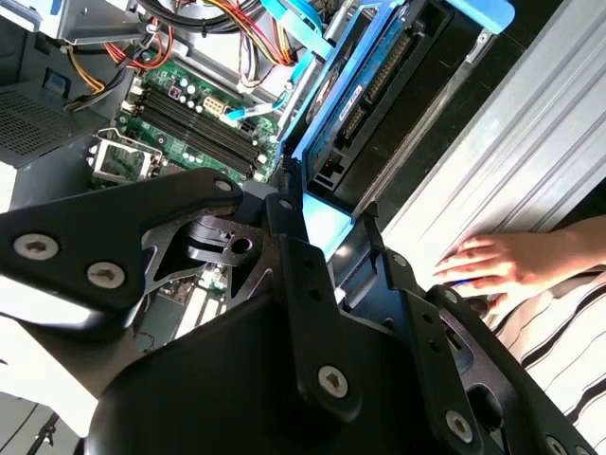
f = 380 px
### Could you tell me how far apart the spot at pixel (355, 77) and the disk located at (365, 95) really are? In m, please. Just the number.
0.01

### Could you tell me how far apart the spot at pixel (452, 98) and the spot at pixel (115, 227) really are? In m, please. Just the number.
0.22

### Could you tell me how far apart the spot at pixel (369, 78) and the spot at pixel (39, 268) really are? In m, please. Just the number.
0.12

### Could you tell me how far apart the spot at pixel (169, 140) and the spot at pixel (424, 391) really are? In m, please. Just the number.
0.40

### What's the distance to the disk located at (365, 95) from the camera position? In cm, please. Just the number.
14

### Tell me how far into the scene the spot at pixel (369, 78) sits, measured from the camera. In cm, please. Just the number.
14

